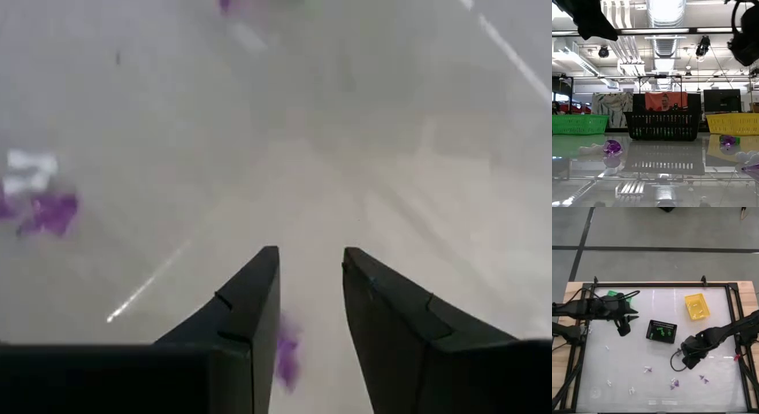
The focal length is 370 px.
In this picture, how far from the camera is the spot at pixel (55, 324)? Roughly is fine.

Around 10 in.

In this picture, how far from the camera is the purple trinket located at (287, 357)? Roughly is fine.

Around 8 in.

In this picture, how far from the camera is the spot at pixel (379, 86)? Roughly is fine.

Around 6 in.

In this picture, how far from the camera is the spot at pixel (210, 99)? Roughly is fine.

Around 6 in.

In this picture, how far from the camera is the spot at pixel (352, 362)? Roughly is fine.

Around 8 in.

In this picture, how far from the camera is the spot at pixel (503, 183)? Roughly is fine.

Around 6 in.

Quick one: depth of the spot at pixel (496, 52)? Roughly is fine.

Around 5 in.

How far is it from the purple trinket located at (287, 357) over to the spot at pixel (379, 86)? Roughly is fine.

Around 6 in.

